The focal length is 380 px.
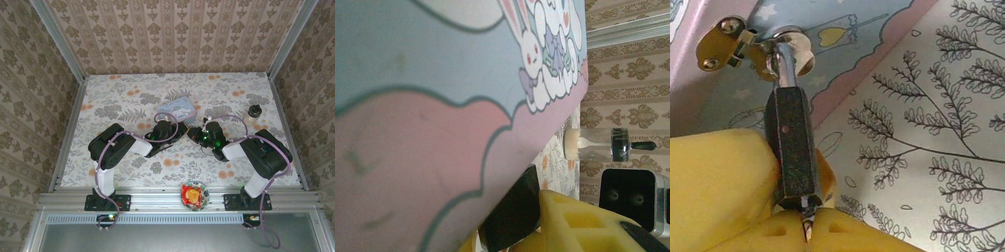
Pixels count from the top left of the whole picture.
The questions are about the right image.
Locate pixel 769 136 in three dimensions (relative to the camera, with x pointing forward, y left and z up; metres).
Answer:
(0.095, 0.017, -0.002)

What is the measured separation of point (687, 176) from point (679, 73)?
0.150ft

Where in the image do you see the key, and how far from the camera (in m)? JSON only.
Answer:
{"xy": [807, 223], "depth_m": 0.085}

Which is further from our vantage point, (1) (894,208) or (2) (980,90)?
(1) (894,208)

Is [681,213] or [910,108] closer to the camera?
[681,213]

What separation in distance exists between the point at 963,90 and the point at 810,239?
6.8 centimetres

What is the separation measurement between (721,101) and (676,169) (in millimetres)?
57

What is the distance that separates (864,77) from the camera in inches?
5.98

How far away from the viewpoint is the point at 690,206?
74 millimetres

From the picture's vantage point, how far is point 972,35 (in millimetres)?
116

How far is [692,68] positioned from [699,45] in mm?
13

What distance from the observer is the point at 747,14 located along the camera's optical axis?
9.8cm

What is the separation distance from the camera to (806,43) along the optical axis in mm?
111

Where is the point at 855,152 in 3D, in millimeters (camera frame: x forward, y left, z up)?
(156, -7, -10)

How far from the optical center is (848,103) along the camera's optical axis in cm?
15.9

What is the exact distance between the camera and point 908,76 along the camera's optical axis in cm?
13.5

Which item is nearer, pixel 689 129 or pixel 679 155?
pixel 679 155

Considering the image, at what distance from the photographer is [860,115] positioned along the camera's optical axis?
0.505 ft

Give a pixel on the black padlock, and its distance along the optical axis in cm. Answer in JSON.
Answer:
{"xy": [793, 141], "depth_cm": 9.0}

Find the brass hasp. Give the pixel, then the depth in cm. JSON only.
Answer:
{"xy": [721, 45], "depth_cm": 10.2}
